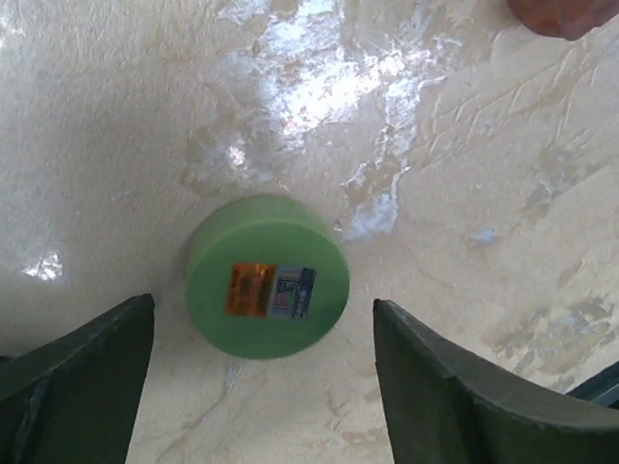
Input: Camera distance of the point at 68,71?
Output: ~12.1cm
Input: Is the camera closer to the point at 60,352 than to the point at 479,214? Reply YES or NO.
Output: YES
Input: Depth check: is the point at 511,441 in front of the point at 437,236 from the camera's point of view? Reply YES or NO.
Output: YES
Input: How far is the point at 574,156 from where the picture was taken?
Output: ~17.9cm
Input: What's the camera depth reading for the point at 70,282?
Output: ~14.3cm
Input: Give an estimate of the distance between the point at 68,71 and the point at 511,441.
Output: ~12.7cm
